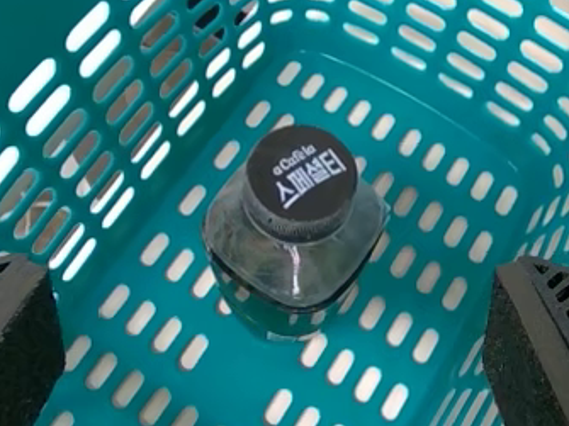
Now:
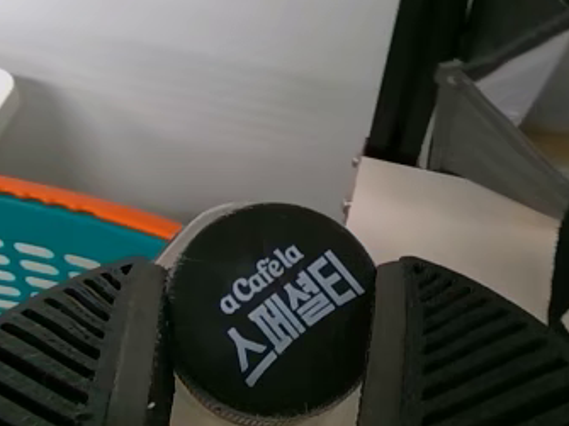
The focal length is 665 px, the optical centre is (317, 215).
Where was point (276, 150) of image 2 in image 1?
out of view
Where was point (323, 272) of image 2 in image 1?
moved
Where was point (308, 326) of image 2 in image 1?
moved
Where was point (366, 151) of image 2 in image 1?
out of view
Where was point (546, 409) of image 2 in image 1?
on the gripper
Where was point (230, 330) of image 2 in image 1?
moved
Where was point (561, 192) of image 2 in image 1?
out of view
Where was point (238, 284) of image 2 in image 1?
moved
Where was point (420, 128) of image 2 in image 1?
out of view
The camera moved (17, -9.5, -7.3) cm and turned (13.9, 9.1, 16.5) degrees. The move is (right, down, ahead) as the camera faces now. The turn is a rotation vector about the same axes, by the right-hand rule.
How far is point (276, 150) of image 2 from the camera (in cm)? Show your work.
In image 1: out of view, so can't triangulate
Depth ≈ 76.2 cm
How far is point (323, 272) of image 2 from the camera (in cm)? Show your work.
In image 1: it moved, so can't triangulate
Depth ≈ 11.9 cm
